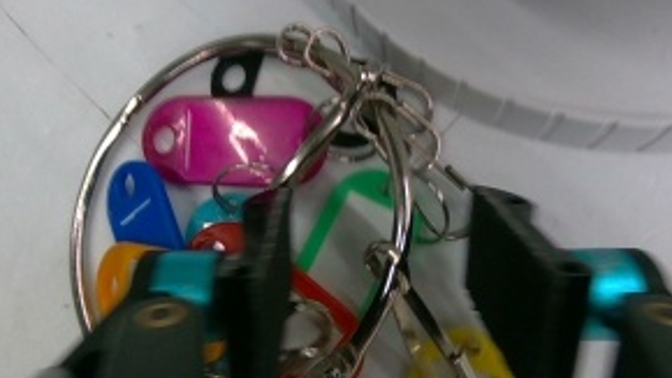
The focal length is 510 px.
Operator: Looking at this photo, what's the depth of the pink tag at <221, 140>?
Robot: roughly 12.0cm
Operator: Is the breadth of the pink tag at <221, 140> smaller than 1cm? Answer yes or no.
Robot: no
